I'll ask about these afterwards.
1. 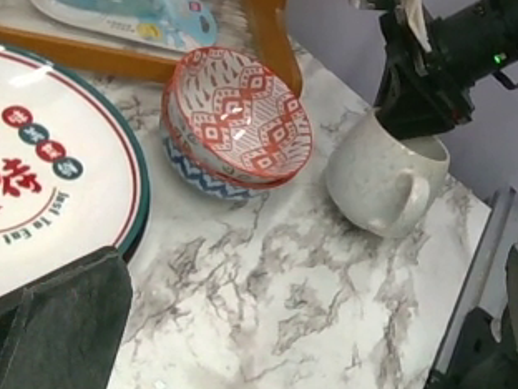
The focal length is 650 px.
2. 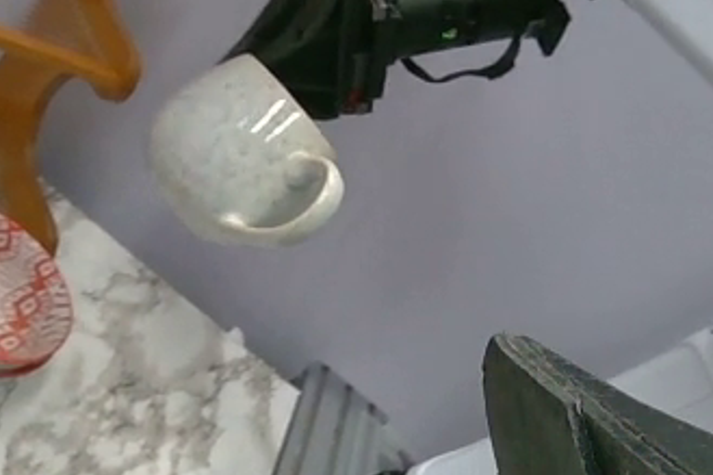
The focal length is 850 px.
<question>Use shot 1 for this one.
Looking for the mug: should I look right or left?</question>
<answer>right</answer>
